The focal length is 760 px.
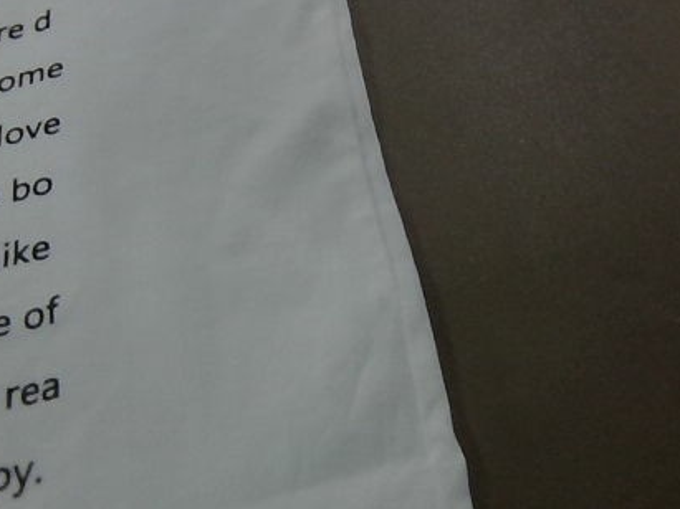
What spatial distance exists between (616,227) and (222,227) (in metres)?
0.113

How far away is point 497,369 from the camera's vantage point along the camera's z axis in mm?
199

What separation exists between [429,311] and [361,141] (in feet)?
0.189

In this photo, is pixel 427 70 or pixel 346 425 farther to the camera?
pixel 427 70

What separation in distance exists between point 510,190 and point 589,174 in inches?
0.89

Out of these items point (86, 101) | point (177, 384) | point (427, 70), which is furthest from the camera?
point (86, 101)

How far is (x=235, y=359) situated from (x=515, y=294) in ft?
0.258

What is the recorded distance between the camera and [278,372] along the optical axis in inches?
8.25

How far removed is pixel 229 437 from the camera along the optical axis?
8.13 inches

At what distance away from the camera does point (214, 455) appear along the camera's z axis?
8.09 inches

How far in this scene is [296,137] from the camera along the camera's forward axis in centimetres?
23.6

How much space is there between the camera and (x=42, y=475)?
0.214 m

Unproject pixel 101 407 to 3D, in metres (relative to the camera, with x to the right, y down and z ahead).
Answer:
(-0.066, 0.043, 0.218)

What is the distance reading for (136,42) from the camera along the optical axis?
0.264 meters

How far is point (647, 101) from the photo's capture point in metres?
0.218

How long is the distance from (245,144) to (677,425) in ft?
0.480

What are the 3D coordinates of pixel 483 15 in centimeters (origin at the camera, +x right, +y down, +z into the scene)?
(4.6, -7.6, 24.0)

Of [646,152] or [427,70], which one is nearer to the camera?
[646,152]

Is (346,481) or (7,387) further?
(7,387)

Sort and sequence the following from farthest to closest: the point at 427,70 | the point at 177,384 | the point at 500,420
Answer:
the point at 427,70 → the point at 177,384 → the point at 500,420

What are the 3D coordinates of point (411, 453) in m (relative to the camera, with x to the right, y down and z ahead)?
(0.018, 0.050, 0.194)

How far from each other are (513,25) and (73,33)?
0.499 ft

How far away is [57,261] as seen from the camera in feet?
0.781
